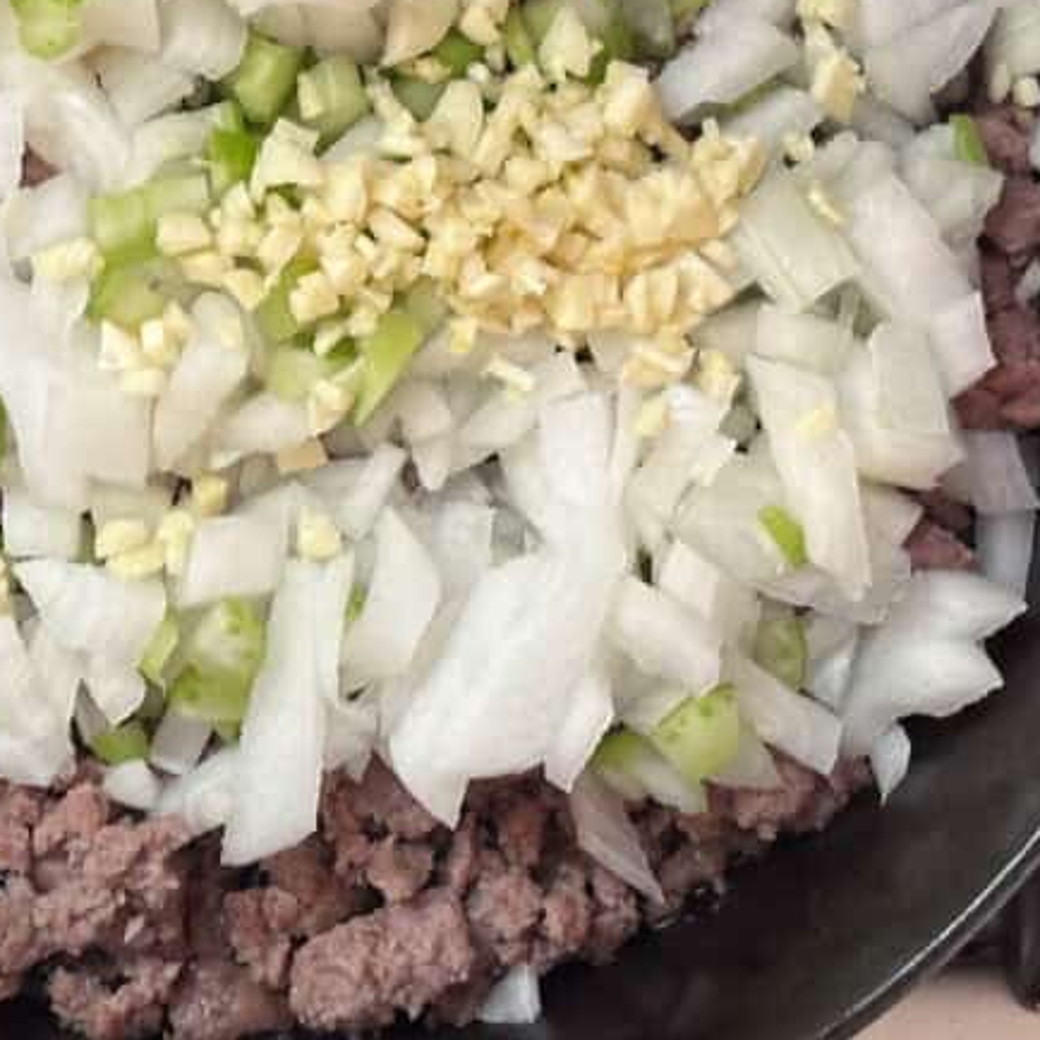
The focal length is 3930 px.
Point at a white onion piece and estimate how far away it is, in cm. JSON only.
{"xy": [288, 715], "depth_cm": 59.4}
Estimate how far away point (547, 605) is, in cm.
59.5
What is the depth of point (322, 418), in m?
0.594
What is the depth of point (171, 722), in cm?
61.0
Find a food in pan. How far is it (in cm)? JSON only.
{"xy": [245, 219], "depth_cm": 58.8}
